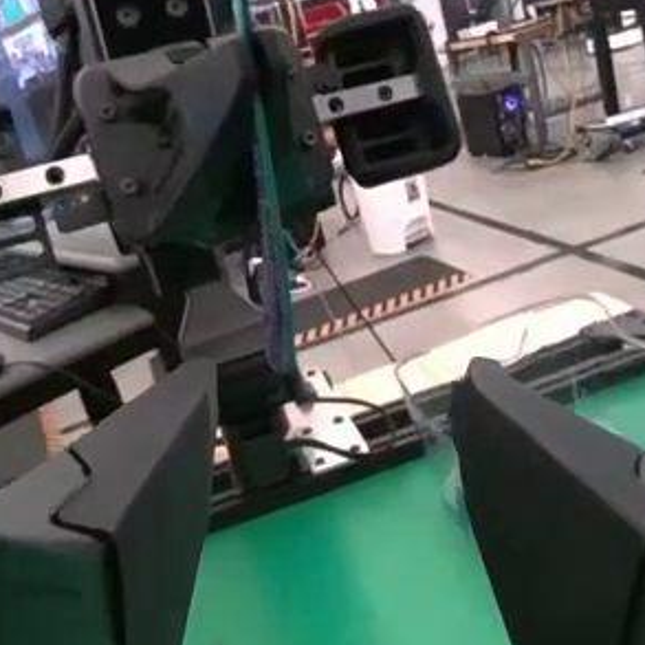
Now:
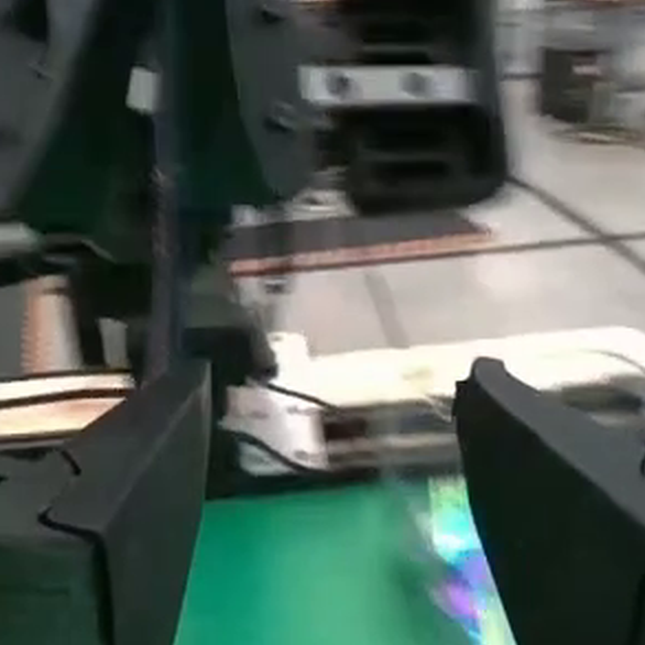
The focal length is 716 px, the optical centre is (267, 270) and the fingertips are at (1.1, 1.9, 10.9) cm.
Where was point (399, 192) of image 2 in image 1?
[383, 165]
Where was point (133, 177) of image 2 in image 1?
[224, 200]
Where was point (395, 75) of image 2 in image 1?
[369, 89]
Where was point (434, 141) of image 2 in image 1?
[403, 127]
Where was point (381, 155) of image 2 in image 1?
[368, 142]
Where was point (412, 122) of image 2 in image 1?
[386, 117]
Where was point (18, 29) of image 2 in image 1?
[136, 119]
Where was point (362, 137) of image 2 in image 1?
[354, 132]
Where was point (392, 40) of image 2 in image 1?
[363, 61]
